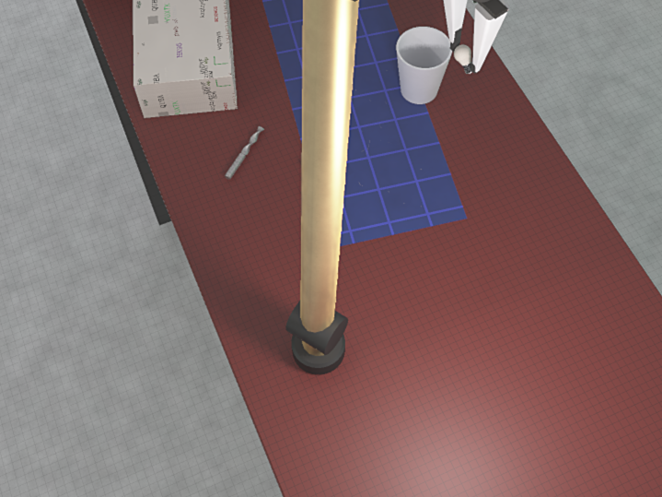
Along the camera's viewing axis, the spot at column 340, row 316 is 3.6 feet out.
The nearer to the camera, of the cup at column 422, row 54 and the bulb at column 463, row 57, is the bulb.
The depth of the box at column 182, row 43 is 4.4 feet.
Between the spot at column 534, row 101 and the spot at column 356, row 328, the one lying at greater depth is the spot at column 534, row 101.
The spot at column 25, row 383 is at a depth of 7.1 feet.
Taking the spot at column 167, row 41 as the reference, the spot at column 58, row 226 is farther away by 3.3 feet.
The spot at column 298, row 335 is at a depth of 3.6 feet.
